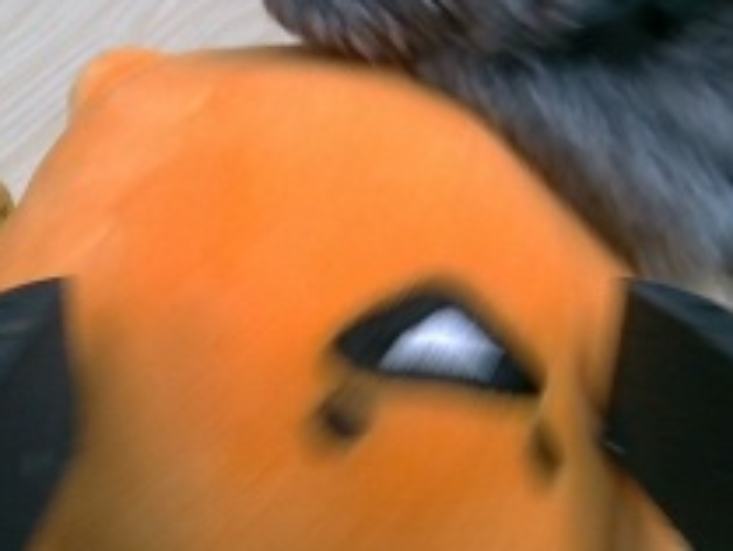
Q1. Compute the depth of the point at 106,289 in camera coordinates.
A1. It's roughly 92 millimeters from the lens.

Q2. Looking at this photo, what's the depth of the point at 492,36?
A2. The point at 492,36 sits about 127 millimeters away.

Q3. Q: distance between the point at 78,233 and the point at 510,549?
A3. approx 66 millimeters

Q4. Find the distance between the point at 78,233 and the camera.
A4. About 95 millimeters from the camera.

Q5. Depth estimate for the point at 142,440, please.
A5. Depth: 87 millimeters.

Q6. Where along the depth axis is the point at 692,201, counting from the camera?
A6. Approximately 127 millimeters.

